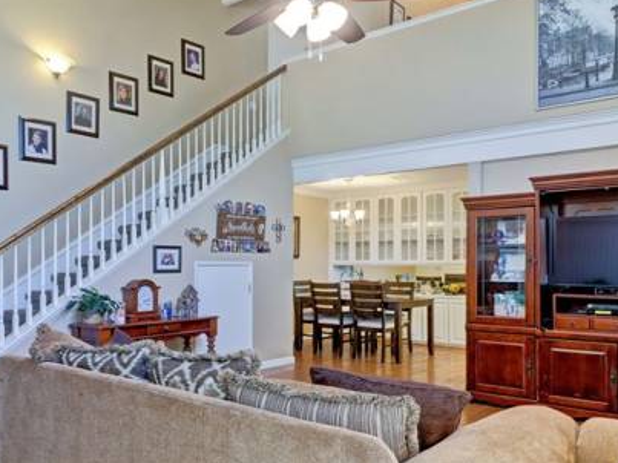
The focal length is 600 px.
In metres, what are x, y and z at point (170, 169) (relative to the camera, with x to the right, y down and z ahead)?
(-1.57, -0.69, 6.79)

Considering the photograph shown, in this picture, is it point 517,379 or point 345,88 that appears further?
point 345,88

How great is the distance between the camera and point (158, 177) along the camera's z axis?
675cm

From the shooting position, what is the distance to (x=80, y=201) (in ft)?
17.4

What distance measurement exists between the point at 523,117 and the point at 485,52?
743 millimetres

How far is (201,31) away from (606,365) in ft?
19.4

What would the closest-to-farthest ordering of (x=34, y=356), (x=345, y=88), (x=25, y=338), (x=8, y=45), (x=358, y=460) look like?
(x=358, y=460), (x=34, y=356), (x=25, y=338), (x=8, y=45), (x=345, y=88)

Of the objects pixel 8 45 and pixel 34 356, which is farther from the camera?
pixel 8 45

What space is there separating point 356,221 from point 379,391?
27.3 feet

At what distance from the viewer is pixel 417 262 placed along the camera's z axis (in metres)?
9.41

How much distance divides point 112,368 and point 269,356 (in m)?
4.66

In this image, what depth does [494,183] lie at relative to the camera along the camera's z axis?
19.0 feet

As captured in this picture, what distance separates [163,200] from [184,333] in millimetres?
1390

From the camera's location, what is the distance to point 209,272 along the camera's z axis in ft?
21.0

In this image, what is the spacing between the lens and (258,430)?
169 cm

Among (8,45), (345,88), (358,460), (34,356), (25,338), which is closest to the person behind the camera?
(358,460)

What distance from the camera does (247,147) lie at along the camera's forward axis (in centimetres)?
696

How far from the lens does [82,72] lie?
636cm

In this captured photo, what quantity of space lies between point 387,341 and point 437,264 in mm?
1521

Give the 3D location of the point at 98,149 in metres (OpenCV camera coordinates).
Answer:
(-2.28, -0.88, 6.46)

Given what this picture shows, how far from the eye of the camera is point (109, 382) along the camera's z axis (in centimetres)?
218

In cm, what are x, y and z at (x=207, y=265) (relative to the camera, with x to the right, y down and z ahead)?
(-109, 38, 637)

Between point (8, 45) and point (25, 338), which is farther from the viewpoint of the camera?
point (8, 45)
